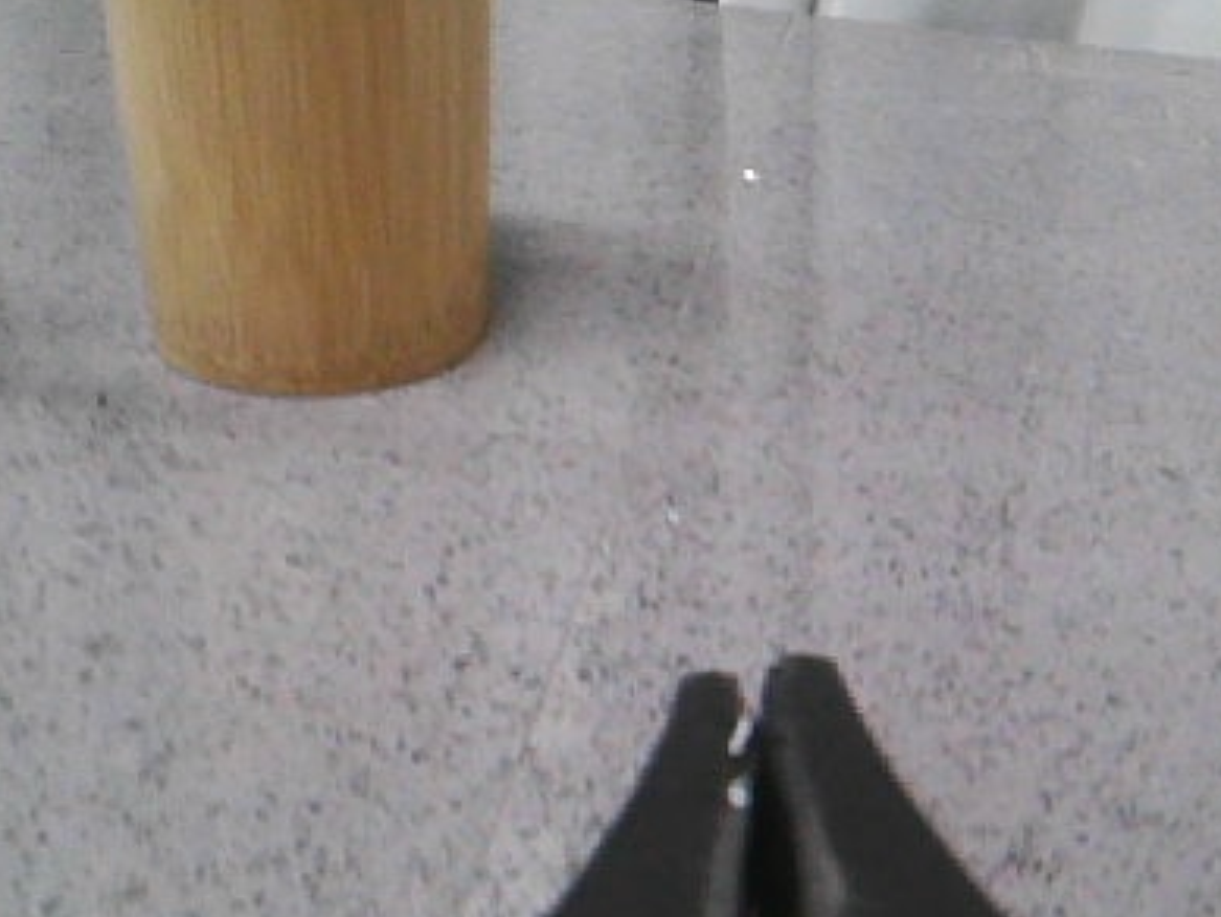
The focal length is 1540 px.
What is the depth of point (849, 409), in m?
0.368
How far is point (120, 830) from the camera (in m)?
0.236
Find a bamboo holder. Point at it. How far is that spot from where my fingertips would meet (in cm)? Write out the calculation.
Where the fingertips would meet: pixel (792, 783), depth ≈ 11.7 cm
Bamboo holder: pixel (290, 70), depth ≈ 31.2 cm
Forward = object depth − fingertip depth = 31.2 − 11.7 = 19.5 cm
Right of the fingertips ≈ -9.6 cm
Down from the fingertips ≈ -9.0 cm
Distance = √(forward² + right² + down²) = √(19.5² + (-9.6)² + (-9.0)²) = 23.5 cm
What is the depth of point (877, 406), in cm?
37.1
